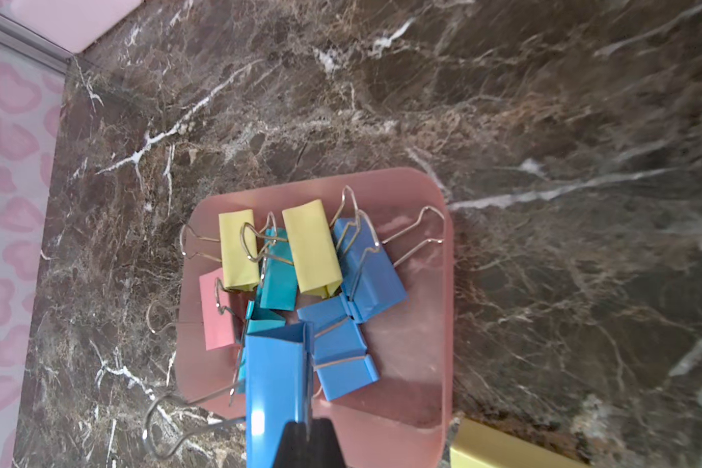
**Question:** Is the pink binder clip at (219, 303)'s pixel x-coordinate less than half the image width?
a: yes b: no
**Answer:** a: yes

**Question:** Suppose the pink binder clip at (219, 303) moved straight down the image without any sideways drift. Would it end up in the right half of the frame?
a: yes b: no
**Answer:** b: no

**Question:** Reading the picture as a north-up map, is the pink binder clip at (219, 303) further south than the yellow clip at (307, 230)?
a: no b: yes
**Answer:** b: yes

